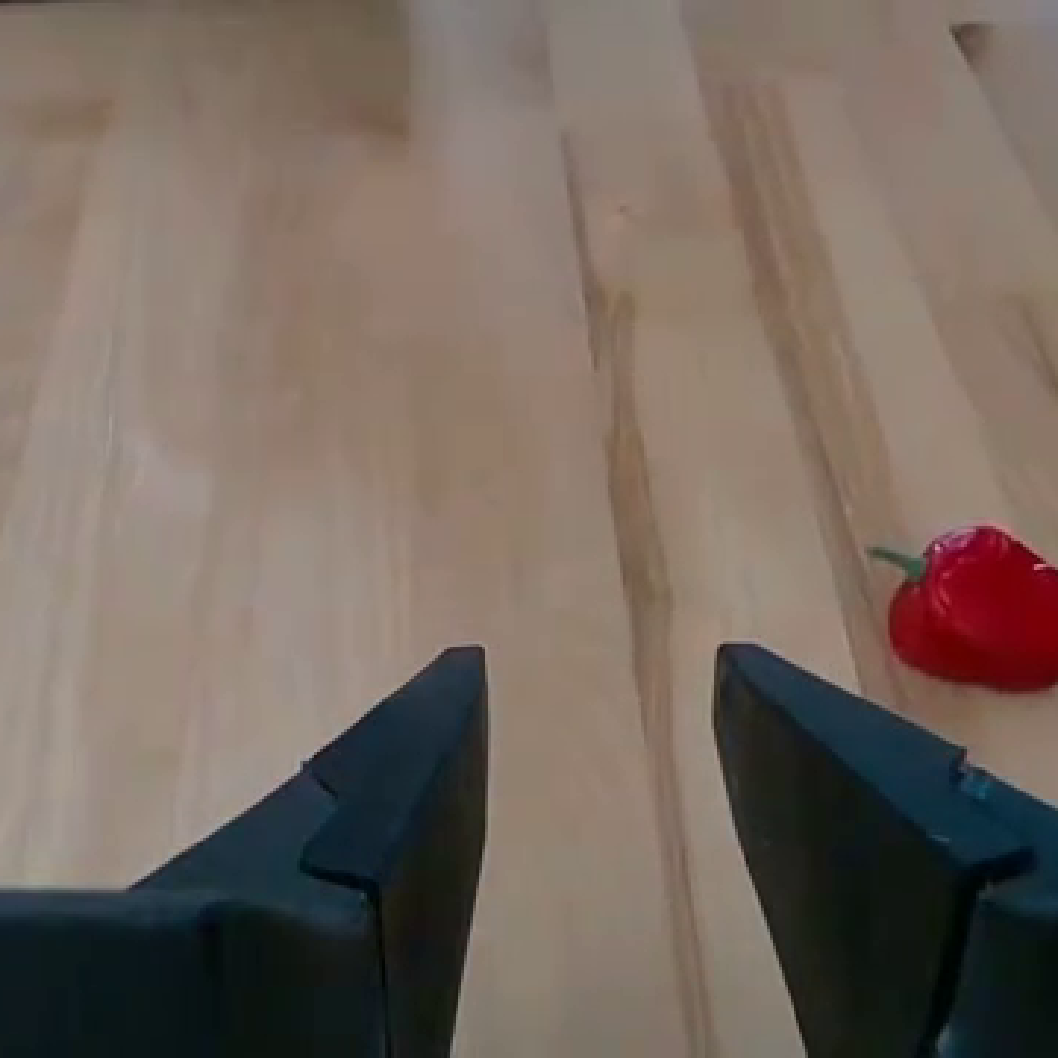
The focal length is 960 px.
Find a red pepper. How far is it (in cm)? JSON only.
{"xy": [988, 615], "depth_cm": 18.7}
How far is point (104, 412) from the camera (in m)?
0.232
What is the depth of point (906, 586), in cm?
19.9
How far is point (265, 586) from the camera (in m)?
0.208
